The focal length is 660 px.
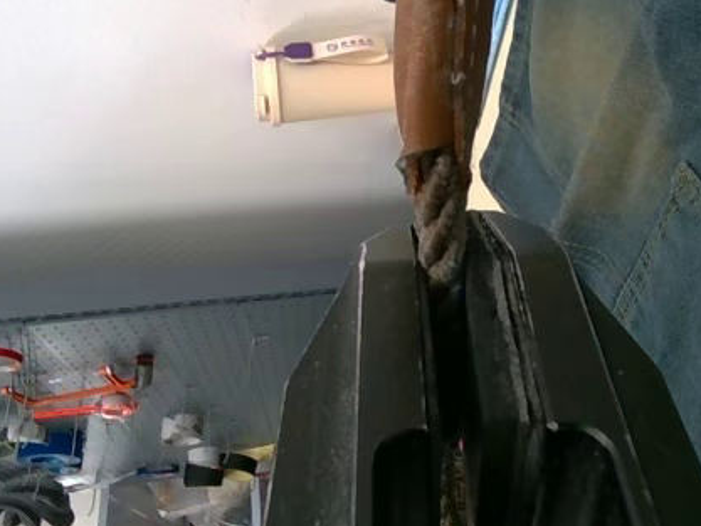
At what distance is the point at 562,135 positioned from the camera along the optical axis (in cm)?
39.1

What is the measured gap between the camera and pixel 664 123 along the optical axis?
0.272 m

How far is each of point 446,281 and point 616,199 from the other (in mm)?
279

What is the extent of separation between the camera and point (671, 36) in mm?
253

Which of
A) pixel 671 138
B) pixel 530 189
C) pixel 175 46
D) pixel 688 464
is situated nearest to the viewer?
pixel 688 464

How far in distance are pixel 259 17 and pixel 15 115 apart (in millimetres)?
333

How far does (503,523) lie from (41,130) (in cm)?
89.3

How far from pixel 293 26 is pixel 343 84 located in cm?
9.0

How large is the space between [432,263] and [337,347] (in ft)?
0.047

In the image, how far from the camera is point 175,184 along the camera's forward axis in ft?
3.010

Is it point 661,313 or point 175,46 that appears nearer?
point 661,313

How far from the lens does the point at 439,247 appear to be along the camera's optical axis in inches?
2.84

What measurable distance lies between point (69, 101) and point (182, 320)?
324 millimetres

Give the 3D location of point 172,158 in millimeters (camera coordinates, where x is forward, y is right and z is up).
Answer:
(883, -235, 140)

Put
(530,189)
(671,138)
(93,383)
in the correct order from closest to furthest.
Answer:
(671,138) < (530,189) < (93,383)

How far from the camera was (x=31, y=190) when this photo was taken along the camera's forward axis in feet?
2.994

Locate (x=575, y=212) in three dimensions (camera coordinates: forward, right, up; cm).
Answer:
(36.3, 13.0, 2.9)

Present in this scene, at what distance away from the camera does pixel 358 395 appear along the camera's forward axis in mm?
61

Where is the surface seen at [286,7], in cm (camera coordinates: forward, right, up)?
(71.7, -7.0, 28.5)

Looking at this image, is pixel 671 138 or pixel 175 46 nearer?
pixel 671 138

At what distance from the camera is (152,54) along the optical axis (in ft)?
2.492

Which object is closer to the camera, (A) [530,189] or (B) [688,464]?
(B) [688,464]

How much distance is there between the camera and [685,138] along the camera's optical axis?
259 mm
